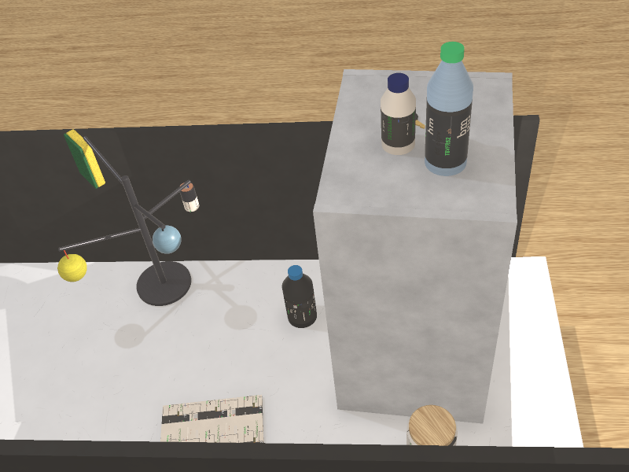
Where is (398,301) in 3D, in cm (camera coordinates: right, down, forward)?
(13.3, 10.4, 117.7)

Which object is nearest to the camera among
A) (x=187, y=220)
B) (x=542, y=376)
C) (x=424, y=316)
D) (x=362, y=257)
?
(x=362, y=257)

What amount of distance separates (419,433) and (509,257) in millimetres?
378

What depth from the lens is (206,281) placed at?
1717 mm

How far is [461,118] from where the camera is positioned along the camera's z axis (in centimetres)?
100.5

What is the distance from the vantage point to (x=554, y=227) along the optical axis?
8.426 ft

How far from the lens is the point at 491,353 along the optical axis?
4.078 feet

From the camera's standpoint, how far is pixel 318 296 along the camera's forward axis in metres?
1.658

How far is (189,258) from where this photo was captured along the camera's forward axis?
223.4 centimetres

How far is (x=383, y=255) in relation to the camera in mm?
1099

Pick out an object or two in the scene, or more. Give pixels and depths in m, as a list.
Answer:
- bottle (448, 113): 0.995 m
- sponge (84, 159): 1.547 m
- ball (167, 239): 1.461 m

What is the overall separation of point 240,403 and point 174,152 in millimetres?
735

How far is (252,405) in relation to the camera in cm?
147.7

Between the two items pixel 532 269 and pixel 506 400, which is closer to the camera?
pixel 506 400

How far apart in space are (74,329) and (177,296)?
0.779ft

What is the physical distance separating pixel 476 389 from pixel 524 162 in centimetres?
75.2

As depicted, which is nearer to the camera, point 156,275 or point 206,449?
point 206,449

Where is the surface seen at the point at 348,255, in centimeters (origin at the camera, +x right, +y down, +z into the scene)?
(5.1, 2.9, 111.1)
